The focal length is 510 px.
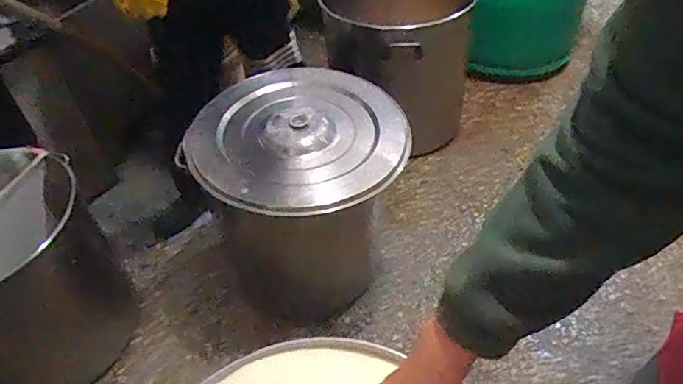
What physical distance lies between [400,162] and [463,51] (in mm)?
846

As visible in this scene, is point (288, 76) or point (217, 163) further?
point (288, 76)

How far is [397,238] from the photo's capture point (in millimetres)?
1559

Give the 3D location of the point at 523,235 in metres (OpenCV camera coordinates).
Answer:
(0.146, 0.034, 0.412)

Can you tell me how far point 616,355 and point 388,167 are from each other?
0.739 meters

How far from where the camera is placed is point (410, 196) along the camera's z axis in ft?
5.491

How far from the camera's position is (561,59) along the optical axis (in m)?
2.215

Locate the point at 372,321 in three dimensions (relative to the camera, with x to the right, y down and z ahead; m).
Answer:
(0.080, 0.341, 1.350)

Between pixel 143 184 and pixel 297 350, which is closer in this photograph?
pixel 297 350

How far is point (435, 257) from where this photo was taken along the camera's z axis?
147.3 cm

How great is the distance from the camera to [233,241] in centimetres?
158.3

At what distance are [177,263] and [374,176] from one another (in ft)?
2.387

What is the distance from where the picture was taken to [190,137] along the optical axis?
114.2 cm

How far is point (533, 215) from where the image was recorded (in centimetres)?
41.0

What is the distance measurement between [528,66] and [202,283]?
1.542 metres

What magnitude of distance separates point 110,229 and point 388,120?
3.350ft

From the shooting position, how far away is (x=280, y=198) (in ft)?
3.323

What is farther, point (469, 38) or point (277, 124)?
point (469, 38)

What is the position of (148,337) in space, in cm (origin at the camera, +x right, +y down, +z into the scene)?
(-51.0, 38.4, 135.9)

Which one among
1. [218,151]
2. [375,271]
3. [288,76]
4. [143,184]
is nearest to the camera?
[218,151]

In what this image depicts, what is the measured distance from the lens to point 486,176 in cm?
169.0

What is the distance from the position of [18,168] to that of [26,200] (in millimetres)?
91

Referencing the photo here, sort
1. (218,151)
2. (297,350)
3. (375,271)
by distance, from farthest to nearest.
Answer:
(375,271)
(218,151)
(297,350)
